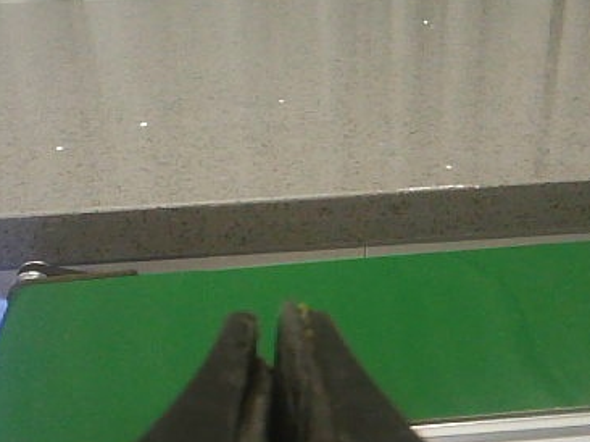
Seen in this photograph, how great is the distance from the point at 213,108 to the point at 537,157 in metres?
0.282

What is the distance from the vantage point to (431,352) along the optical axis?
16.84 inches

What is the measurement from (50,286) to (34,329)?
4.3 centimetres

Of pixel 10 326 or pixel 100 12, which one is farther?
pixel 100 12

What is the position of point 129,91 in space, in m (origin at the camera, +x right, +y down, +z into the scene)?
(-0.160, -0.125, 0.757)

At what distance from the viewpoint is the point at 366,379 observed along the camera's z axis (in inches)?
3.80

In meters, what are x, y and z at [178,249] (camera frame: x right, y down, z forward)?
(-0.082, 0.020, 0.551)

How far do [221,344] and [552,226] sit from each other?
19.48 inches

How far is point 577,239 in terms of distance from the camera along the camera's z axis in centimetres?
57.0

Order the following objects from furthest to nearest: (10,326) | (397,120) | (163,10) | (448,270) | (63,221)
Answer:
(163,10) > (397,120) > (63,221) > (448,270) > (10,326)

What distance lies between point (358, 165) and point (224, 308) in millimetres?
172

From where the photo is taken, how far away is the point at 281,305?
0.464 metres

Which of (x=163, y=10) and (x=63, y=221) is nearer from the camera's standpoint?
(x=63, y=221)

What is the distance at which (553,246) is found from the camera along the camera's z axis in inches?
20.29

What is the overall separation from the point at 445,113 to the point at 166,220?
269mm

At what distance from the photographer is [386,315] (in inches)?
17.99

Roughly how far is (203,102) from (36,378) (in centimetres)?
36.1

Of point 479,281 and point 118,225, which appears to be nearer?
point 479,281

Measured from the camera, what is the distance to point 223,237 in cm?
55.0

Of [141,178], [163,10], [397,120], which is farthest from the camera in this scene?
[163,10]

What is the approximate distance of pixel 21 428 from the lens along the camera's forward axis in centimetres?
38.8

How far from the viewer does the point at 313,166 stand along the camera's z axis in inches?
22.97

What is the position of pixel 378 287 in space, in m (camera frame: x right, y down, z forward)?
(0.050, 0.040, 0.481)
